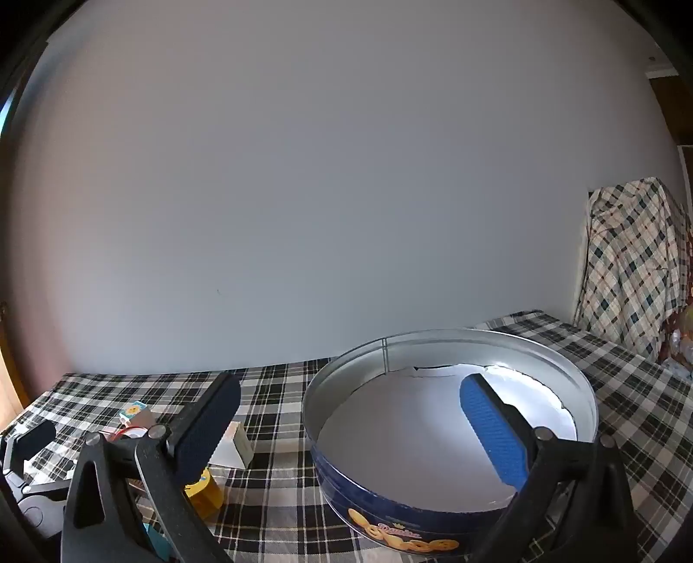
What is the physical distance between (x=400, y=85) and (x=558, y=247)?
486 millimetres

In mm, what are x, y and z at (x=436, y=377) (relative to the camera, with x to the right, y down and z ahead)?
(114, 103, 323)

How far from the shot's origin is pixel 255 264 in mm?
389

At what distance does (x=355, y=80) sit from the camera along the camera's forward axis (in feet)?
1.09

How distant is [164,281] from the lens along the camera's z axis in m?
0.37

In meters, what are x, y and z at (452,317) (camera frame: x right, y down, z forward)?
(0.188, 0.034, 0.459)

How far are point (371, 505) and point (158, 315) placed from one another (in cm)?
44.2

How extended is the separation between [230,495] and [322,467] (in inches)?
4.20

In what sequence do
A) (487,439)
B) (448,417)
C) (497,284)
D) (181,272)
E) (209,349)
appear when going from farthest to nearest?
(497,284) → (209,349) → (181,272) → (448,417) → (487,439)

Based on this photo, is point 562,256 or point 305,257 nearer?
point 305,257

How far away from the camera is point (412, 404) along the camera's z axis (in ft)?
0.92

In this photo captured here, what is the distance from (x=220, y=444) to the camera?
19.7 centimetres

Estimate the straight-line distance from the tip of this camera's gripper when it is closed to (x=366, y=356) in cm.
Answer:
19.4

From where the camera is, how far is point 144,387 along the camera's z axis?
0.34 meters

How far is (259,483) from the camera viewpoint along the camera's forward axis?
18.6cm

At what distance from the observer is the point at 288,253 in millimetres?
392

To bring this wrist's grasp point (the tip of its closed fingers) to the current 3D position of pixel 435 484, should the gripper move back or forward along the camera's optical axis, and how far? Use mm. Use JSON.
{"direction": "forward", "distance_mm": 39}

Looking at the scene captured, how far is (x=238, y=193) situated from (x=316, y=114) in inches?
6.89

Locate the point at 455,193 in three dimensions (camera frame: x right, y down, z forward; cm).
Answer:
(18.4, -18.0, 40.7)

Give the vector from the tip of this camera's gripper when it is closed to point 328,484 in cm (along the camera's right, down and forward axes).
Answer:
(-1.5, 9.3, 2.3)

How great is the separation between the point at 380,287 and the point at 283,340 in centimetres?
17.8

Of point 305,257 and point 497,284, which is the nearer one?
point 305,257

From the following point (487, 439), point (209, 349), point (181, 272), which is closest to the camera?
point (487, 439)

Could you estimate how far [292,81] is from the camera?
320 mm

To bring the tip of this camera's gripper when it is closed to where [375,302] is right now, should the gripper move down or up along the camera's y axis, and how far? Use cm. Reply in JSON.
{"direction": "up", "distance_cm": 2.9}

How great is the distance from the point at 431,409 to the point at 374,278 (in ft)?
0.73

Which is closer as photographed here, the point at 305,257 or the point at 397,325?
the point at 305,257
